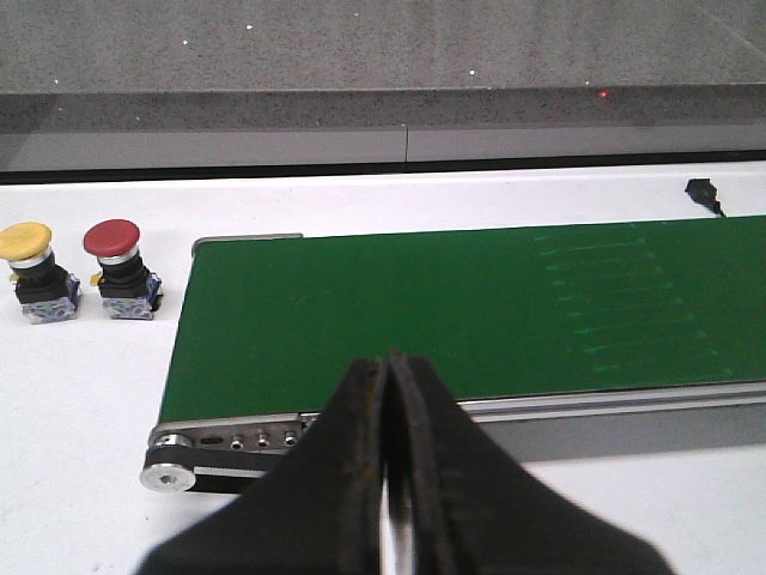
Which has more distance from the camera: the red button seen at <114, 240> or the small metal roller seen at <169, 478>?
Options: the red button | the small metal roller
the red button
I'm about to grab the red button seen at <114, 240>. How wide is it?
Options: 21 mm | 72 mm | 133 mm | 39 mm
39 mm
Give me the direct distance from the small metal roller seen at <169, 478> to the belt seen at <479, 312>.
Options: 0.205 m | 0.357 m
0.205 m
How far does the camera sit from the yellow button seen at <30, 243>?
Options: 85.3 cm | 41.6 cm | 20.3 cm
41.6 cm
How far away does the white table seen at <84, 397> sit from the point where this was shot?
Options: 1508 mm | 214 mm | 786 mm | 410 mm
410 mm
